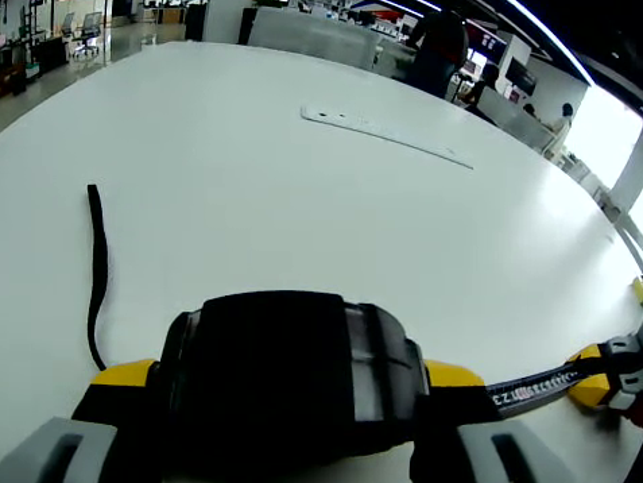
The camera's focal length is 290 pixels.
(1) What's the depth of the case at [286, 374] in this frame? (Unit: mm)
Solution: 58 mm.
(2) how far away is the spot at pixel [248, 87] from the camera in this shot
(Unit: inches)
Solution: It's 16.3 in away.
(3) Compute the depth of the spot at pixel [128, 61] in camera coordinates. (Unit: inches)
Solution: It's roughly 17.6 in from the lens.
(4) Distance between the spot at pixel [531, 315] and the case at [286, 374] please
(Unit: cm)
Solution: My estimate is 26.9 cm.
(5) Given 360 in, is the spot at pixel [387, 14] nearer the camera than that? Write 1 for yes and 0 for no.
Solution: 1
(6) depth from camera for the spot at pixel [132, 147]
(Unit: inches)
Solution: 8.7 in or so.
